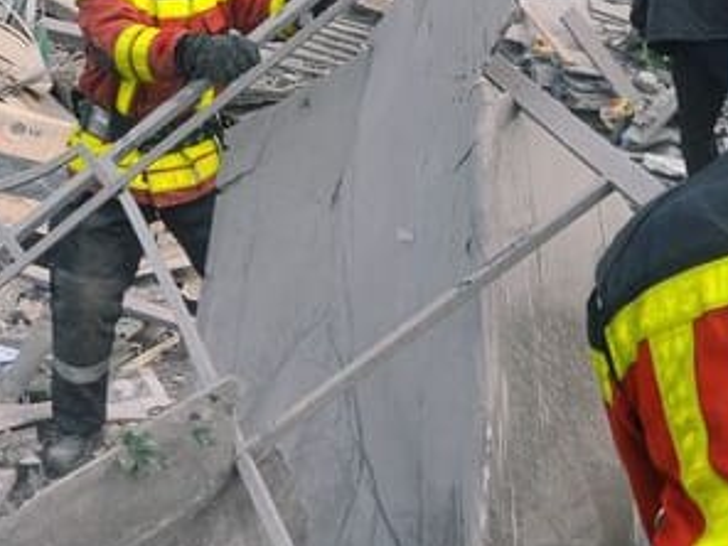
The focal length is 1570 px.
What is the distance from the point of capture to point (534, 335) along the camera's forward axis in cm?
263

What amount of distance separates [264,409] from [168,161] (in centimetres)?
118

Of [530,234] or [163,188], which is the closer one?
[530,234]

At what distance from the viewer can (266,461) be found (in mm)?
2402

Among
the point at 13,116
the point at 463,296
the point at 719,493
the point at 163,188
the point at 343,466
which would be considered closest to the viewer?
the point at 719,493

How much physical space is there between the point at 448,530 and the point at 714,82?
3509mm

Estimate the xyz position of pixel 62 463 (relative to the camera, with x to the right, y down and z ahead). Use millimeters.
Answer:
(-815, 520, 4217)

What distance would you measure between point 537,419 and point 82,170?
1562mm

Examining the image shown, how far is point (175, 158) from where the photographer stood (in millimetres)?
4078

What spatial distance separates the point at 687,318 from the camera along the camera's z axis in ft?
5.52

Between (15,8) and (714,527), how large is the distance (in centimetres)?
730

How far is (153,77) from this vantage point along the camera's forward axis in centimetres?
379

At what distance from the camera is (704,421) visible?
1.68 metres

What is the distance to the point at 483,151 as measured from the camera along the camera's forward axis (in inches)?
101

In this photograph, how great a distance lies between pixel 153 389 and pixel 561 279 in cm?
235

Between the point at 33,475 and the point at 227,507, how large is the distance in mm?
2092

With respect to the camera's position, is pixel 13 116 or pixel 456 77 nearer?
pixel 456 77

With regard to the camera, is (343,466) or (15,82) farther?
(15,82)

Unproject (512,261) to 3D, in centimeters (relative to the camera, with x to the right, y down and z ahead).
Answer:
(21, -2, 234)

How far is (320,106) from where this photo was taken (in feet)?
11.2

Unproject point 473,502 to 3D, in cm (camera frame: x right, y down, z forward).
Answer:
(16, 34, 238)

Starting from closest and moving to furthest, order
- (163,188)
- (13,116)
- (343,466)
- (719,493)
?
(719,493), (343,466), (163,188), (13,116)

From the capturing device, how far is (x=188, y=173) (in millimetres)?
4084
